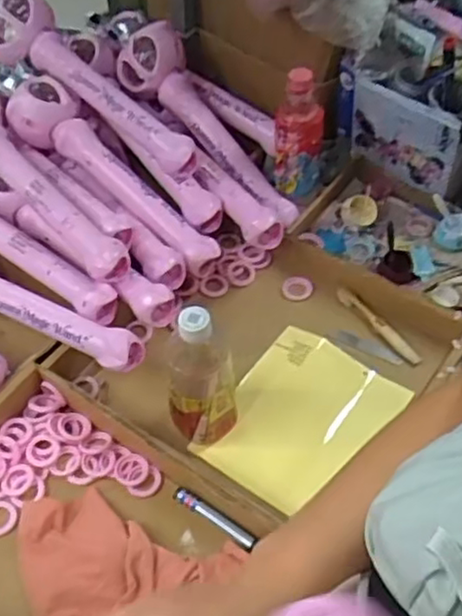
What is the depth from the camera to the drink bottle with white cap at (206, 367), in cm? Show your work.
Opposite edges: (197, 305), (206, 447)
Physical size across the view ≈ 14.6 cm
Size in pixels = √((206 − 197)² + (447 − 305)²) = 142 px
Focal length ≈ 670 px
Distance from the camera = focal length × physical size ÷ size in pixels = 670 × 14.6 ÷ 142 = 68.9 cm
